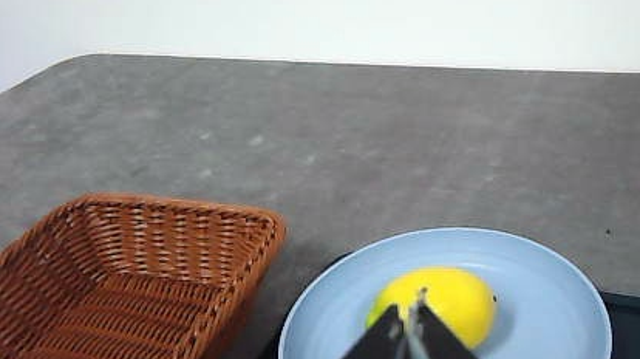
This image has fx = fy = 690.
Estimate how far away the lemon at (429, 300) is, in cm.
40.1
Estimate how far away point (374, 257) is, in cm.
48.3
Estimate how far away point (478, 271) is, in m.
0.480
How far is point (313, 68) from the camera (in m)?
0.858
